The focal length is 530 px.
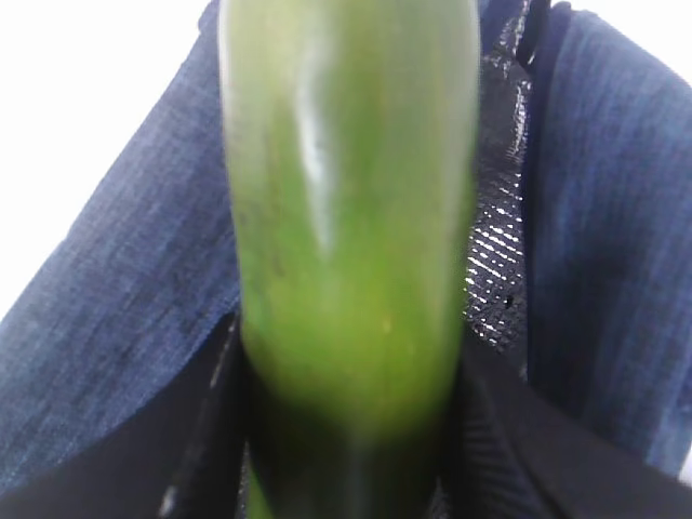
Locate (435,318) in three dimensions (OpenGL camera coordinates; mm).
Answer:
(13, -12, -79)

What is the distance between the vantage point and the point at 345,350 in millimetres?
76

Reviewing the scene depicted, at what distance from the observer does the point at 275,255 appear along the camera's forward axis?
0.075 meters

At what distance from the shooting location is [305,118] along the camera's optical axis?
0.068 meters

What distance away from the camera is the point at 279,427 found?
85 millimetres

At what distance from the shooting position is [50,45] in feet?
1.376

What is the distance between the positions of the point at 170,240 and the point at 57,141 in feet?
1.239

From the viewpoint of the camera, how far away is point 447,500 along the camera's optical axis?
0.095m

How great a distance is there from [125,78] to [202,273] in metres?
0.359

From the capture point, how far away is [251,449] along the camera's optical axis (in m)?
0.098

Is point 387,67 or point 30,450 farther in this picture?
point 30,450

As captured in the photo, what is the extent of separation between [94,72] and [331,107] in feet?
1.348

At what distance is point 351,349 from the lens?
0.250 feet

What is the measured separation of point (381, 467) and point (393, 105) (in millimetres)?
55

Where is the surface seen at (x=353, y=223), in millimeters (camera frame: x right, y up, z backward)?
(1, 2, -71)

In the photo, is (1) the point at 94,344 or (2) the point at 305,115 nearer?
(2) the point at 305,115

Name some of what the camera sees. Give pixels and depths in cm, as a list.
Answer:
- cucumber (346, 216): 7.0 cm

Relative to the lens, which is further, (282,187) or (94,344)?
(94,344)
